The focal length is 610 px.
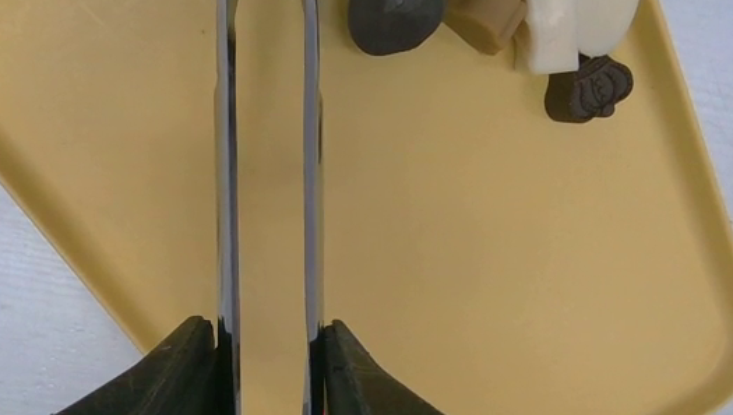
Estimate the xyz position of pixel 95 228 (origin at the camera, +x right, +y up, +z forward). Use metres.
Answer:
(-0.100, -0.007, 0.212)

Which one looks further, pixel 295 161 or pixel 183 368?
pixel 295 161

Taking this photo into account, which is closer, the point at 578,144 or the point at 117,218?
the point at 117,218

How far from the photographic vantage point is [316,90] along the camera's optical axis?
21.5 cm

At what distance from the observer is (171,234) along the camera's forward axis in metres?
0.22

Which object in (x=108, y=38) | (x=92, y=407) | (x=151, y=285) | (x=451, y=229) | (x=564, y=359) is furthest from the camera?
(x=564, y=359)

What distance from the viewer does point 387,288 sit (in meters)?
0.25

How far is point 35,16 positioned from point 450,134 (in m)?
0.15

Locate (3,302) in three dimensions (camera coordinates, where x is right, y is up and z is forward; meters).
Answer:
(-0.137, -0.035, 0.210)

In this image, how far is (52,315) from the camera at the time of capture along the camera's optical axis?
216 millimetres

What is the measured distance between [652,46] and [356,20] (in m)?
0.11

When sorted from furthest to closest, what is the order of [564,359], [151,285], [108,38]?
1. [564,359]
2. [151,285]
3. [108,38]

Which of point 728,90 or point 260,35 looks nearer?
point 260,35

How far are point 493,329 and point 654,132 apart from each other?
0.10 m

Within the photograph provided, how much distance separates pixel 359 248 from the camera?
0.24 metres

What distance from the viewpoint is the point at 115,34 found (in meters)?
0.20

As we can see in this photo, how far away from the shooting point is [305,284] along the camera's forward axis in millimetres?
233

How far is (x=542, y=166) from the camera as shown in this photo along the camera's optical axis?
248 mm

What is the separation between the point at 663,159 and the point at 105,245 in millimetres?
221

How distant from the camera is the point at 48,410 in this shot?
22.5 centimetres

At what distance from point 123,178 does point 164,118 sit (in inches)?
1.03

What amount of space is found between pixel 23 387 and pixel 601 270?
0.24m

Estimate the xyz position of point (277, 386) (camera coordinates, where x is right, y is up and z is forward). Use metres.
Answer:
(-0.038, -0.075, 0.246)
